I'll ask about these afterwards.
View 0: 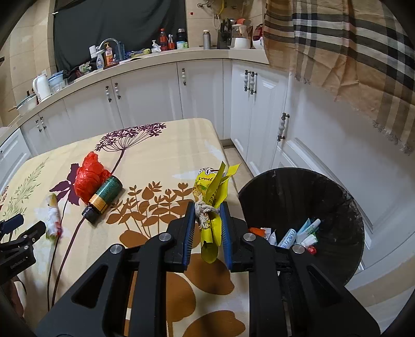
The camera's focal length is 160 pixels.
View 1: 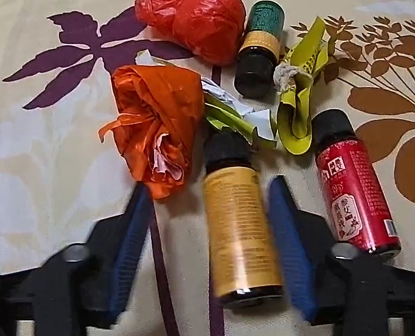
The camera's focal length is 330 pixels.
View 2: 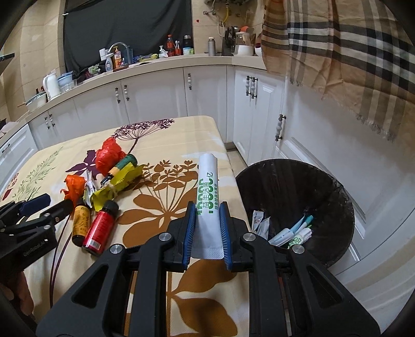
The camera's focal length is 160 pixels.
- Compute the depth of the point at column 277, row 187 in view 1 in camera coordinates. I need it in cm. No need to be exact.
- The depth is 11 centimetres.
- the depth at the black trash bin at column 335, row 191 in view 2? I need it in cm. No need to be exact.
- Estimated at 28 centimetres.
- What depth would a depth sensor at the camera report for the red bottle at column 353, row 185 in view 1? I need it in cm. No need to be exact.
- Roughly 12 centimetres.
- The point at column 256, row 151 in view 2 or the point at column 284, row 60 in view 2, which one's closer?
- Should be the point at column 284, row 60 in view 2.
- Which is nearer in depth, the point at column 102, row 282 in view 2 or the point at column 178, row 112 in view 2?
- The point at column 102, row 282 in view 2 is nearer the lens.
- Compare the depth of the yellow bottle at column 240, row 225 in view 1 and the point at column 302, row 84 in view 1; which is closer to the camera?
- The yellow bottle at column 240, row 225 in view 1 is closer to the camera.
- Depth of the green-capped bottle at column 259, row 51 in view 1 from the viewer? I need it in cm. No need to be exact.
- Roughly 17 centimetres from the viewpoint.
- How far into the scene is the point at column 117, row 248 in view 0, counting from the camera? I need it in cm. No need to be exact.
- Roughly 6 centimetres.
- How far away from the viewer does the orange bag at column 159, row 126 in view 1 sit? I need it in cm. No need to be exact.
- It's roughly 14 centimetres from the lens.
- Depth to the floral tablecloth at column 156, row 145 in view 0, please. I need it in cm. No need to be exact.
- About 28 centimetres from the camera.
